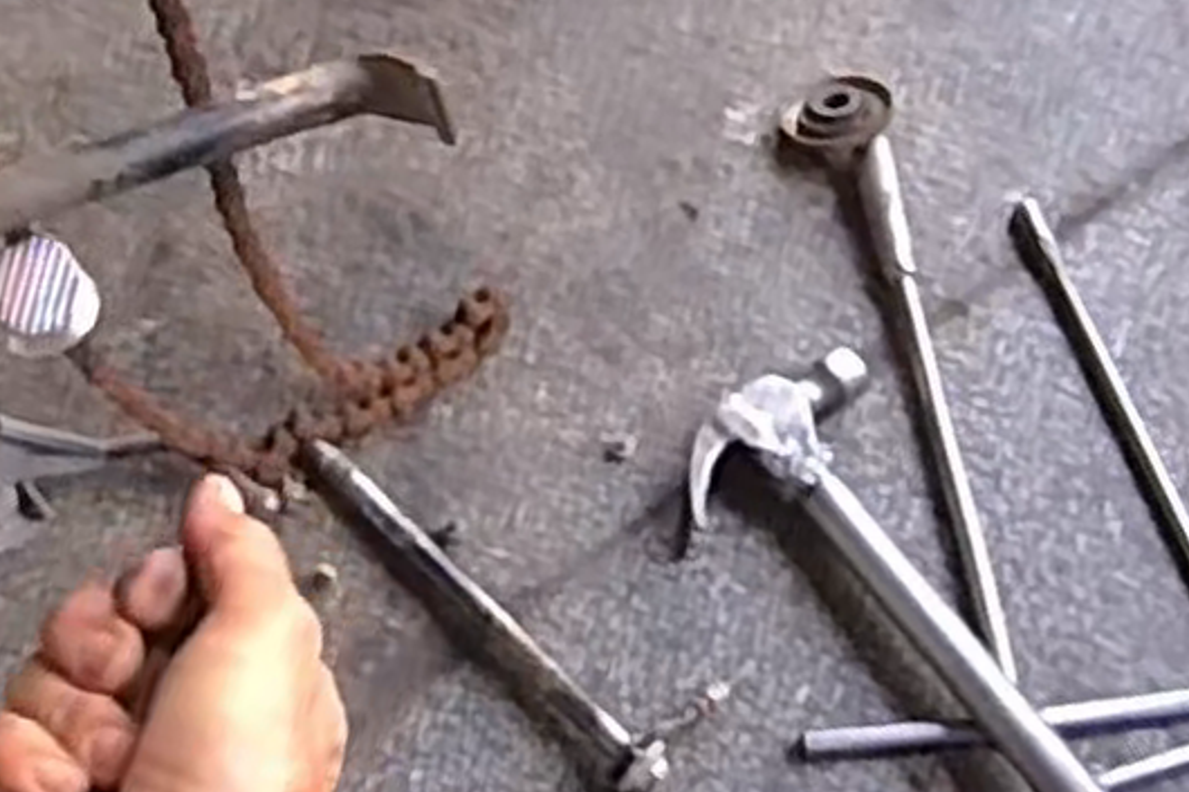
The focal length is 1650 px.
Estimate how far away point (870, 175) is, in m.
0.810
